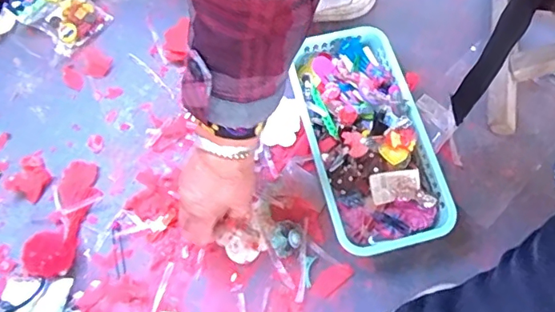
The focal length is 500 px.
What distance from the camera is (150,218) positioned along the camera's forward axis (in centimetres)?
57.8

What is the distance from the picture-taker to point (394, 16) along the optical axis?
66.9 cm

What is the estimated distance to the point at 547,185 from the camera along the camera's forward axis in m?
0.600

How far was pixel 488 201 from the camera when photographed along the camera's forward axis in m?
0.583

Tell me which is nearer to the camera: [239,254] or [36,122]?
[239,254]

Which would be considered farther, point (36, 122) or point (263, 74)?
point (36, 122)

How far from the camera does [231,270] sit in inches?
22.02

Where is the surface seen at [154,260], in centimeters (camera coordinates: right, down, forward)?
(-13.2, 11.1, 56.2)

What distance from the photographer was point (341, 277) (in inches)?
21.73

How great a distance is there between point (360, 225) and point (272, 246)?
0.098 metres

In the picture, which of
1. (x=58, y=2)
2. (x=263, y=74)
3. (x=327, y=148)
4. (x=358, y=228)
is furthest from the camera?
(x=58, y=2)

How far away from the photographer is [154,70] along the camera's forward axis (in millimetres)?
656

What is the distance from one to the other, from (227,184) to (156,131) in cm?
16.7

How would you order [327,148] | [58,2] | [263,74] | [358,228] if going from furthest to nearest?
[58,2]
[327,148]
[358,228]
[263,74]

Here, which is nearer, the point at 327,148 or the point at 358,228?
the point at 358,228

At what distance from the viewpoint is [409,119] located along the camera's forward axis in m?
0.574

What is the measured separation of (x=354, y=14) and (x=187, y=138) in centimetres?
27.5

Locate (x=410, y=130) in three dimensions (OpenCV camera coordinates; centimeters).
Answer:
(15.0, -3.0, 55.8)

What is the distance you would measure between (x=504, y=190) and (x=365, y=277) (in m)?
0.196

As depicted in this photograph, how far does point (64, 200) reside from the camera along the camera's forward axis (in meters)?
0.586

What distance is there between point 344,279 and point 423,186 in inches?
5.22

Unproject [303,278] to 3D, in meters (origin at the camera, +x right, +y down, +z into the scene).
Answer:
(0.029, 0.130, 0.550)

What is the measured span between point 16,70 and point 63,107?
85mm
